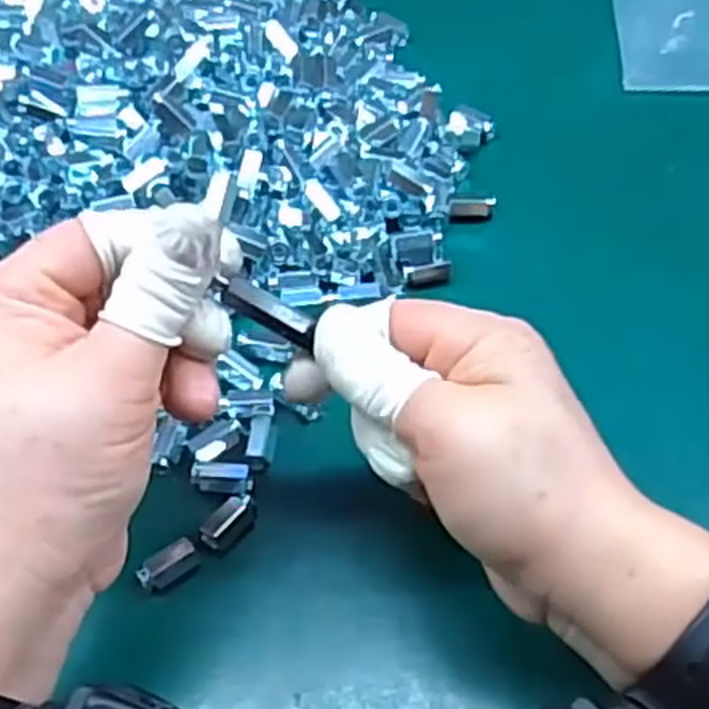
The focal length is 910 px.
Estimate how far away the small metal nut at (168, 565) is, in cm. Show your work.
Endpoints: (139, 586), (197, 547)
Real size: about 2.5 cm
Apparent size = sqrt((197 - 139)^2 + (586 - 547)^2) = 70 px
Depth = focal length * real size / apparent size = 910 * 2.5 / 70 = 32.5 cm
